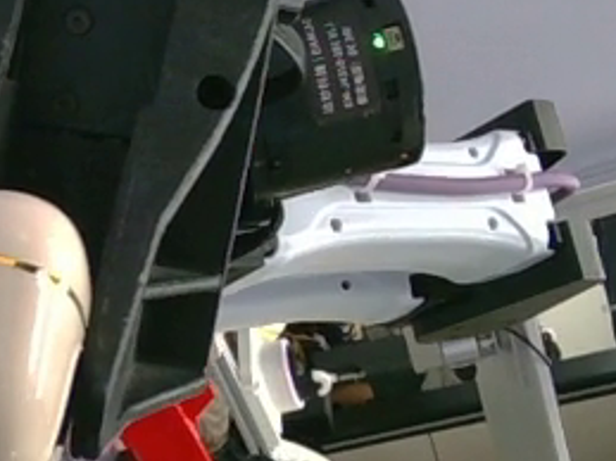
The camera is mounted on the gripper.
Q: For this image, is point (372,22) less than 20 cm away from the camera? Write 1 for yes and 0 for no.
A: 0
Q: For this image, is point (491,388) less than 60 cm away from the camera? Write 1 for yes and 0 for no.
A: 0
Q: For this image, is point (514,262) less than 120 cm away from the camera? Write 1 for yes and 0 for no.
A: 1
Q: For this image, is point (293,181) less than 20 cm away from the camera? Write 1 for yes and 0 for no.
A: 0
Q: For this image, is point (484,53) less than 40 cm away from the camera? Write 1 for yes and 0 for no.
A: 0
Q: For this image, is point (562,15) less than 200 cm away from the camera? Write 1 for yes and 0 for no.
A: 1
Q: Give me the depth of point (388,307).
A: 55.0 cm
